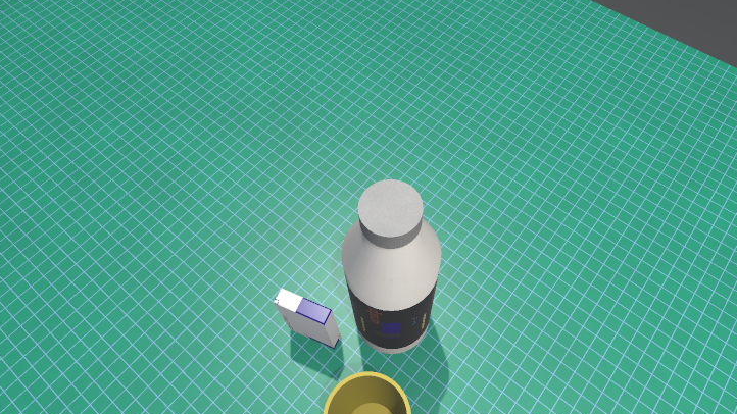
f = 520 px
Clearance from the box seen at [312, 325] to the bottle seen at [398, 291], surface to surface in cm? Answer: 1.3 centimetres.
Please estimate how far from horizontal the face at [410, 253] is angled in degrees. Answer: 67 deg.
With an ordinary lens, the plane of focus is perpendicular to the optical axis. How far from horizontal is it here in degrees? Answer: 28 deg.
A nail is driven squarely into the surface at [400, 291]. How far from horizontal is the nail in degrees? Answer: 23 deg.
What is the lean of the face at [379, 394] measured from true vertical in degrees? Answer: 7 deg.
